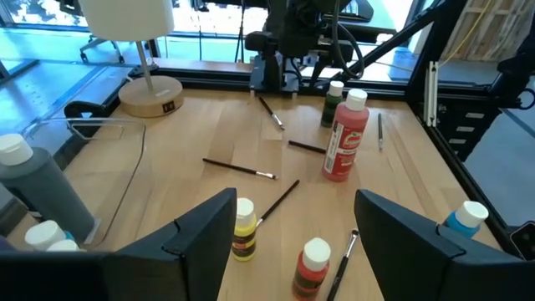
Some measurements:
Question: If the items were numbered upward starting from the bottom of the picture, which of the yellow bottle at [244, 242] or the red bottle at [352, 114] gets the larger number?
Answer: The red bottle.

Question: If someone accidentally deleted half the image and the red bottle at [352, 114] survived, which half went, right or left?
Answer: Left.

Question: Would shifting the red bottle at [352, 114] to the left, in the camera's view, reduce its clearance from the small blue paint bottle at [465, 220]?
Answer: No.

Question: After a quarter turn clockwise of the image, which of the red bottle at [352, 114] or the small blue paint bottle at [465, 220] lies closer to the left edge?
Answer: The small blue paint bottle.

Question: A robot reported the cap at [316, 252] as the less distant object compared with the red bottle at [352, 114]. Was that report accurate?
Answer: Yes.

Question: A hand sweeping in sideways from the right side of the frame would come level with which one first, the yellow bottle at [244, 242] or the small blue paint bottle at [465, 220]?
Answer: The small blue paint bottle.

